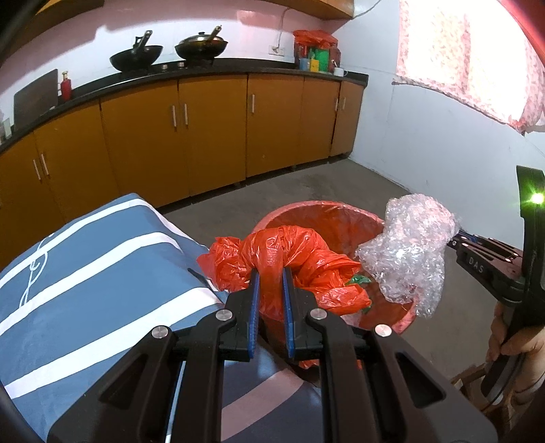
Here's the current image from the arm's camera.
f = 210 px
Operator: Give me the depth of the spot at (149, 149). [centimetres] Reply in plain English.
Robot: From the viewpoint of this photo, the spot at (149, 149) is 84.4 cm away.
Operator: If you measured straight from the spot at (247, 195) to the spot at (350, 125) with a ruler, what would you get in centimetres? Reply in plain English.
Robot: The distance separating the spot at (247, 195) and the spot at (350, 125) is roughly 113.9 cm.
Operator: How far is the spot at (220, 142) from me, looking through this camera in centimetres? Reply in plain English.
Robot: The depth at the spot at (220, 142) is 107.3 cm.
